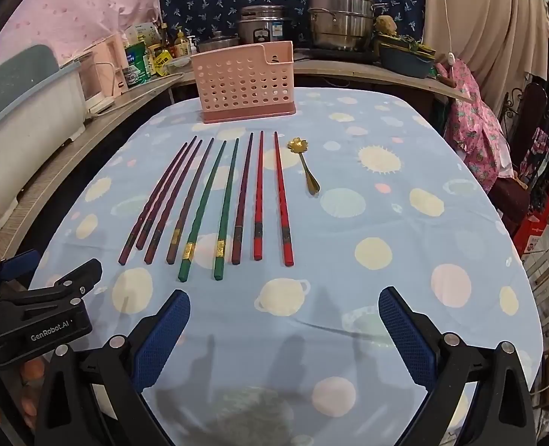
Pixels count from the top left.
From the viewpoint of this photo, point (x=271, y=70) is 13.8 inches away.
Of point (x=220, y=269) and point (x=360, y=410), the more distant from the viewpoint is point (x=220, y=269).
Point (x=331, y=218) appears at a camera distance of 9.0 inches.
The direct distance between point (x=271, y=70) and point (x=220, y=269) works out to 13.7 inches.
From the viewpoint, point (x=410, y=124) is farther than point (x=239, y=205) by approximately 4.8 inches.
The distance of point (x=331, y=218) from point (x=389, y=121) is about 11.6 inches.
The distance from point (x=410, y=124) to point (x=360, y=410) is 18.3 inches.
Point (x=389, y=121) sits 14.9 inches from the camera.
